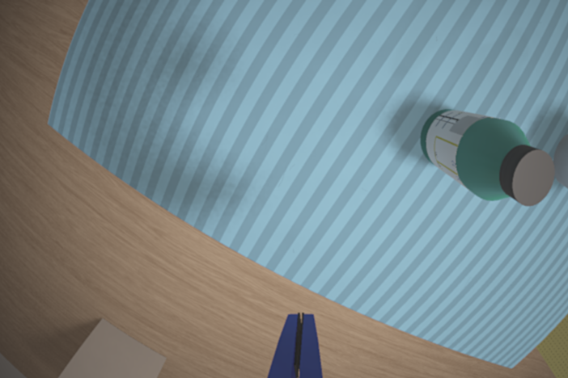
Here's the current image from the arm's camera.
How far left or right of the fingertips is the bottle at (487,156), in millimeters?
98 millimeters to the right, roughly.
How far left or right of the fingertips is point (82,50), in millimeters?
228 millimeters to the left, roughly.
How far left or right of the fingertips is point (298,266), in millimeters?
12 millimeters to the left, roughly.
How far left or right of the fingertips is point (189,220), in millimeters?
115 millimeters to the left, roughly.
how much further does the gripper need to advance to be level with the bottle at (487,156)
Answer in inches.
Approx. 1.9 inches.
